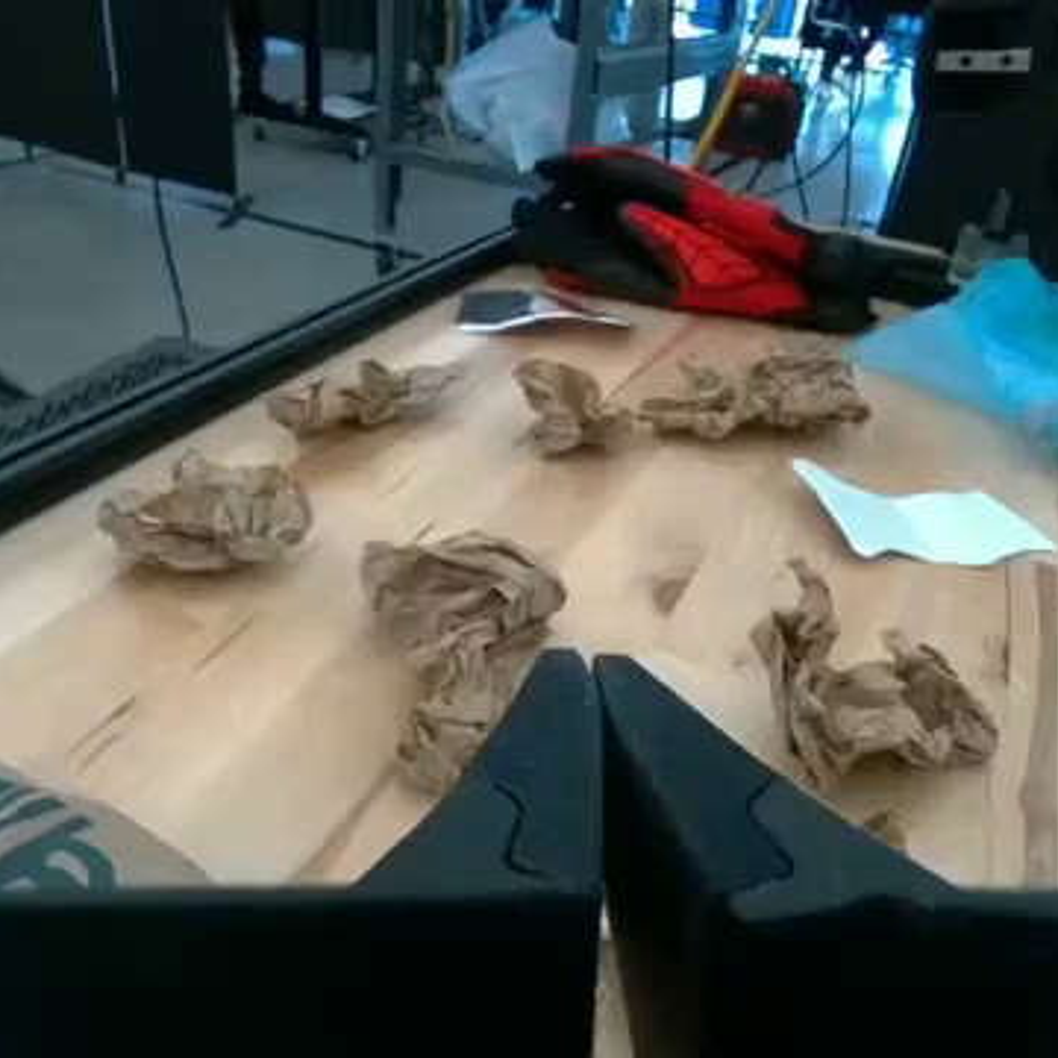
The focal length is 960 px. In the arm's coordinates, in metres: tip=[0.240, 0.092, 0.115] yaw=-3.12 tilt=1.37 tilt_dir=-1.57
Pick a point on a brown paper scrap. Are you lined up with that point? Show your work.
Brown paper scrap: at (468, 592)
Going straight down, the gripper lands: below the picture
Gap right in the picture ≈ -0.017 m
Gap up in the picture ≈ 0.166 m
Picture right, in the arm's axes = (cos(yaw), sin(yaw)) = (cos(-3.12), sin(-3.12)) = (-1.000, -0.022)
Picture up, in the arm's axes = (-sin(yaw), cos(yaw)) = (0.022, -1.000)
Move = gap right × picture right + gap up × picture up = -0.017 × (-1.000, -0.022) + 0.166 × (0.022, -1.000) = (0.021, -0.166) m
New position = tip + move = (0.240, 0.092) + (0.021, -0.166) = (0.261, -0.074) m
Distance to move = √(0.021² + (-0.166)²) = 0.167 m
Lined up (within 0.02 m)? 0.167 ≥ 0.02, so no
